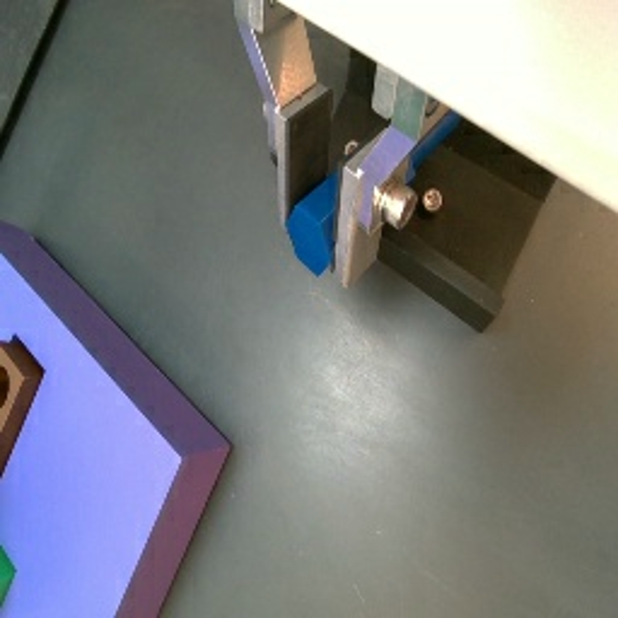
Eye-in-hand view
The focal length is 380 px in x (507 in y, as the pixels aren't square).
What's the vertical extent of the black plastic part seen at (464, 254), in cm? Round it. approx. 5 cm
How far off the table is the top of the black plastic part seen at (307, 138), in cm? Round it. approx. 10 cm
